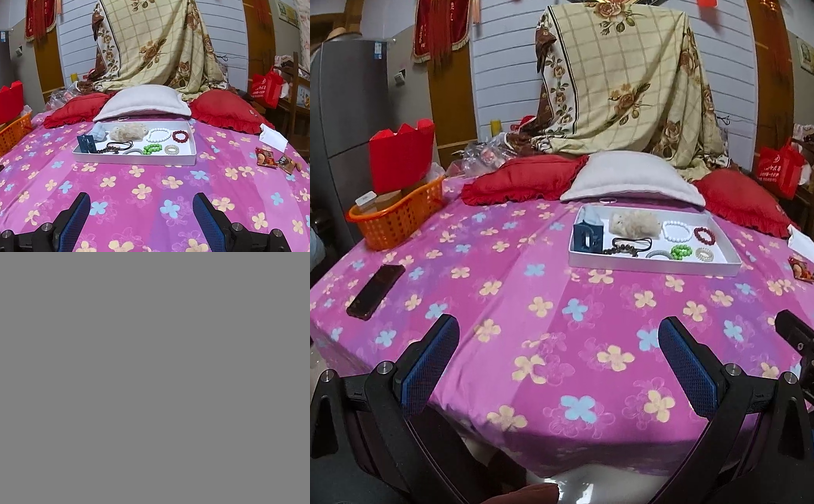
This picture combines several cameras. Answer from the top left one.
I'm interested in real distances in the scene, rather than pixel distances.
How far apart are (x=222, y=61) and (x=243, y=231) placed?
1407 millimetres

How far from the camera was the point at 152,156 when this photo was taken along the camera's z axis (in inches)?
14.27

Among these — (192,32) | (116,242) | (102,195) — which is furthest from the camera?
(192,32)

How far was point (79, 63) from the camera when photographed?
127.7 centimetres

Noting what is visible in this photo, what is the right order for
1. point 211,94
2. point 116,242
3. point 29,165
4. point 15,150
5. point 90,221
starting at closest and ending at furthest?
point 116,242 → point 90,221 → point 29,165 → point 15,150 → point 211,94

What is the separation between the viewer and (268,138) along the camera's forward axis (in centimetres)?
45.8

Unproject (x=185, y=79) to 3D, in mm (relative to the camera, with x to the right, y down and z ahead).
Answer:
(238, -363, 1154)

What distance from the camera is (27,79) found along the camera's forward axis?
4.297ft

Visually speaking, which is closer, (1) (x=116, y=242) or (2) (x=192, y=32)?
(1) (x=116, y=242)

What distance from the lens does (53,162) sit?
1.290ft

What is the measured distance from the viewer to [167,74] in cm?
109.7

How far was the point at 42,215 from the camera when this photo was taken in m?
0.22

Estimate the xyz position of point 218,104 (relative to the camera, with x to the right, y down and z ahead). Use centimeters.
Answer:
(26.9, -9.9, 62.1)

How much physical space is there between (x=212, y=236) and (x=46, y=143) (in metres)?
0.66

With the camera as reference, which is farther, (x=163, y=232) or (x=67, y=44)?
(x=67, y=44)

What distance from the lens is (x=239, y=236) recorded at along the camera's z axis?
5.7 cm

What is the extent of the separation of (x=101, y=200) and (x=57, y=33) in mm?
1628

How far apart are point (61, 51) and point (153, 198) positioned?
1595 mm

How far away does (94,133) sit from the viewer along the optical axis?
1.556ft

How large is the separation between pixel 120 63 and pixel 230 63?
93.9 centimetres

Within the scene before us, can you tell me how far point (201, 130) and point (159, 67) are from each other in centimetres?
66.8

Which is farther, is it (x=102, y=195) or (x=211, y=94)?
(x=211, y=94)

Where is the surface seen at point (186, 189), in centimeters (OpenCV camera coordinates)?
(6.6, 12.8, 29.4)
